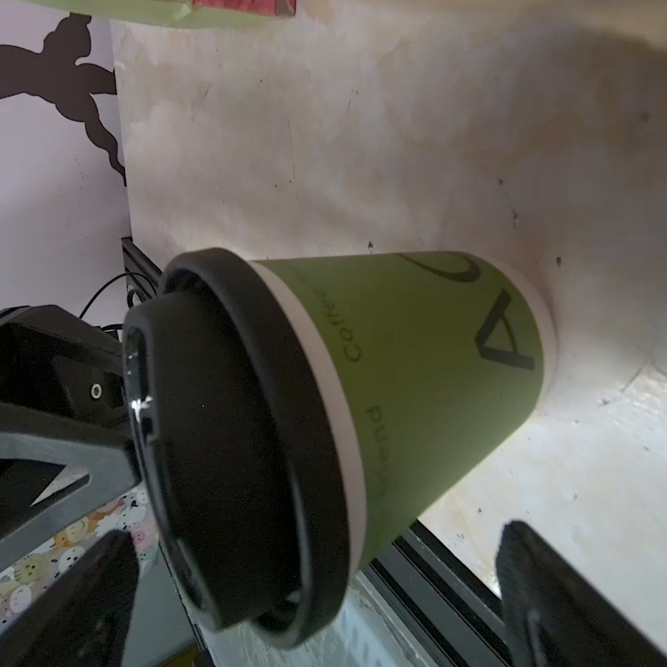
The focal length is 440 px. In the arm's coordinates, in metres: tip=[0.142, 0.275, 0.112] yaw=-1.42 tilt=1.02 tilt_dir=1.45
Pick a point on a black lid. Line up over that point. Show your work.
Black lid: at (230, 422)
Where the gripper would land: (309, 548)
Error right in the picture ≈ -0.002 m
Error up in the picture ≈ 0.032 m
Picture right, in the arm's axes = (cos(yaw), sin(yaw)) = (cos(-1.42), sin(-1.42)) = (0.150, -0.989)
Picture up, in the arm's axes = (-sin(yaw), cos(yaw)) = (0.989, 0.150)
Move = error right · picture right + error up · picture up = -0.002 · (0.150, -0.989) + 0.032 · (0.989, 0.150) = (0.031, 0.007) m
Goal = tip + move = (0.142, 0.275) + (0.031, 0.007) = (0.173, 0.282) m
Distance to move = √(0.031² + 0.007²) = 0.032 m
Lined up before moving (within 0.02 m)? 0.032 ≥ 0.02, so no
